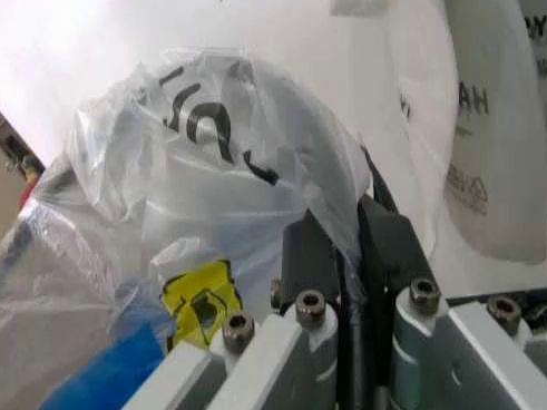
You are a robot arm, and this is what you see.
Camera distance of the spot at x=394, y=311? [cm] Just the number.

10

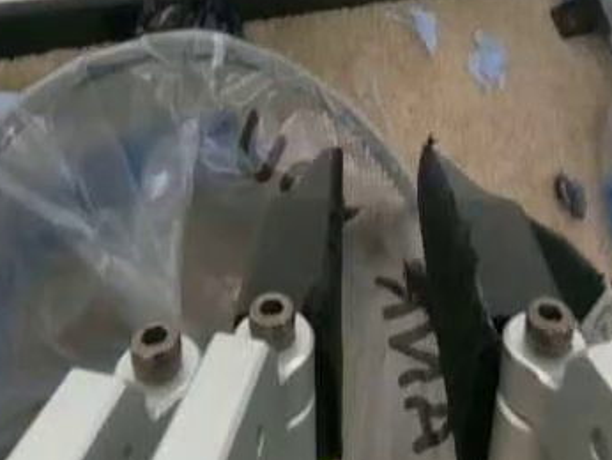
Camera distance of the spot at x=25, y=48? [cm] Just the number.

52

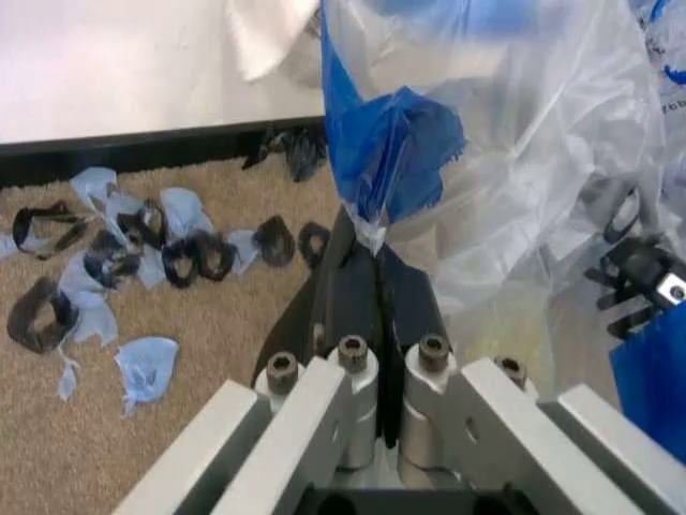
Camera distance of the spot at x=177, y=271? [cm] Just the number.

43

